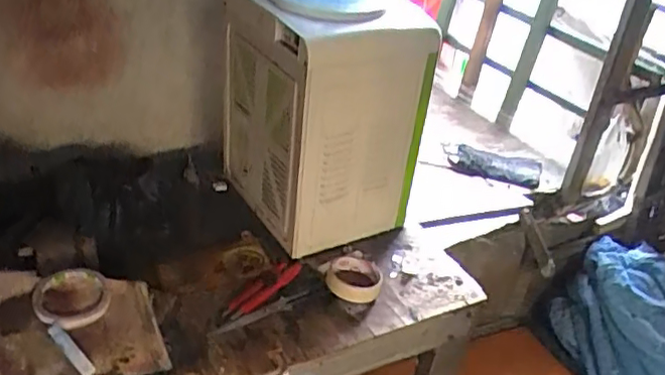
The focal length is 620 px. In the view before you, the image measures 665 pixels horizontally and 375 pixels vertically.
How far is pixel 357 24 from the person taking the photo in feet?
2.35

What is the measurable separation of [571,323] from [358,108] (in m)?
1.37

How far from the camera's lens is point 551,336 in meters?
1.86

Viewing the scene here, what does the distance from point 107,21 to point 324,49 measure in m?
0.64

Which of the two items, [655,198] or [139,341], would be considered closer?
[139,341]

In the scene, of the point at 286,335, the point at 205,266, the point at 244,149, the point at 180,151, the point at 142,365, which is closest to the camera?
the point at 142,365

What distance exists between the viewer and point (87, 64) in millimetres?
1169

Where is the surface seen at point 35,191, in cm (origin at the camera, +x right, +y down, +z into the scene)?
(-42.7, 0.5, 90.2)

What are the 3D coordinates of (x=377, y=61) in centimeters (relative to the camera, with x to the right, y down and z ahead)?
(4.9, -13.6, 67.9)

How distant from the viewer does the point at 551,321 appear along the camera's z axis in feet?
6.14

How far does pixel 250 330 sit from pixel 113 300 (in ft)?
0.58

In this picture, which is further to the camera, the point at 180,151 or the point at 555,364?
the point at 555,364

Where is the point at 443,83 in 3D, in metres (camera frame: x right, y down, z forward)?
(0.298, -0.279, 1.673)

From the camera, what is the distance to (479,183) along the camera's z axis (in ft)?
5.40

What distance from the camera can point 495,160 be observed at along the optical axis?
5.531 ft

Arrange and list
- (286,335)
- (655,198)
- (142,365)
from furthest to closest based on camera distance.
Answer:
(655,198) → (286,335) → (142,365)

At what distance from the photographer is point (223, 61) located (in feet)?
3.34

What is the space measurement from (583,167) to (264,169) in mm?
1076

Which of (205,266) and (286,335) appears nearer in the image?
(286,335)

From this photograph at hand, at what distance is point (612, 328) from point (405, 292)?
1.17 m

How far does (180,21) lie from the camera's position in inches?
43.46

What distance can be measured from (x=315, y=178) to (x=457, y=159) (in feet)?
2.80

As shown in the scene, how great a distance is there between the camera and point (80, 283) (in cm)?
77.4
